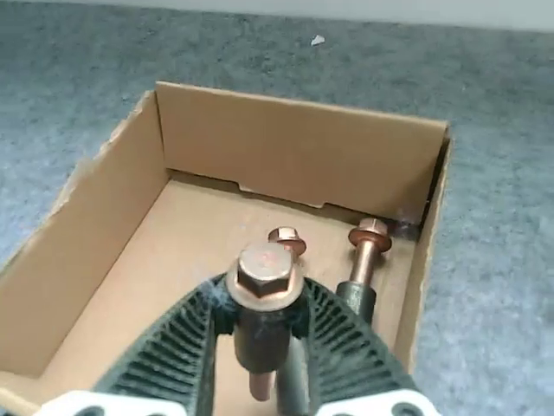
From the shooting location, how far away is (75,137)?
0.276m

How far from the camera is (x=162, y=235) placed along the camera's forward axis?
214 mm

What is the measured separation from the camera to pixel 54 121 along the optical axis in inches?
11.39

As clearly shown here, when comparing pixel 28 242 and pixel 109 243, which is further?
pixel 109 243

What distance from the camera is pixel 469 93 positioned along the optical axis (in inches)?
9.78

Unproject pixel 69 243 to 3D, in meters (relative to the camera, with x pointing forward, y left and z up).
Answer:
(0.179, 0.099, -0.016)

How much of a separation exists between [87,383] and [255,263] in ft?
0.415

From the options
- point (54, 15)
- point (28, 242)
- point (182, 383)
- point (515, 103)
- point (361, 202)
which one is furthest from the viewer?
point (54, 15)

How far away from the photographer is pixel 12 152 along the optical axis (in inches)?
10.87

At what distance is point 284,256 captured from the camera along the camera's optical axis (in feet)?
0.338

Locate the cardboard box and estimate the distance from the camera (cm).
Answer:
(104, 251), 19.9 cm

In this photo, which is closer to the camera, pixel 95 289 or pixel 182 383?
pixel 182 383

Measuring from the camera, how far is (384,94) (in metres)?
0.258

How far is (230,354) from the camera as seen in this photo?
0.174 metres

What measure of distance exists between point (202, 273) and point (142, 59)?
0.691 ft

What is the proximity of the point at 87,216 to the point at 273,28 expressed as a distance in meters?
0.217

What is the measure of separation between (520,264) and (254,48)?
0.237 meters

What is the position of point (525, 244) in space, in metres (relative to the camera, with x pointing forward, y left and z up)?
(0.187, -0.113, -0.017)
